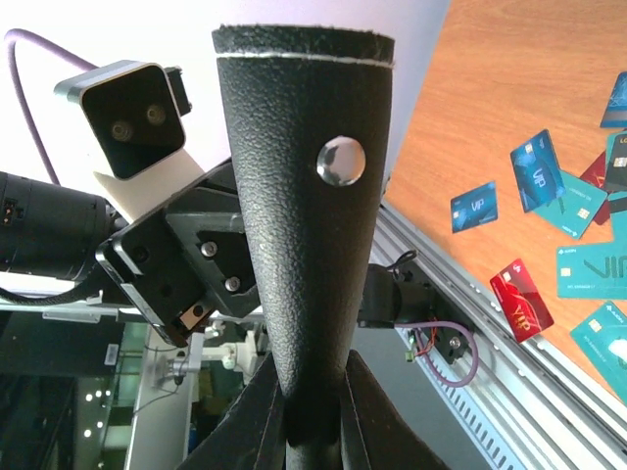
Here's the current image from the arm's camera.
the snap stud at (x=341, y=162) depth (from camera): 5.0 cm.
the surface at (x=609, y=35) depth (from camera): 38.3 cm.
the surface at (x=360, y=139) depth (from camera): 5.1 cm.
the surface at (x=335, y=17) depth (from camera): 66.2 cm.
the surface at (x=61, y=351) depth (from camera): 81.5 cm.
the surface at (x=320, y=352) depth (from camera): 6.6 cm.
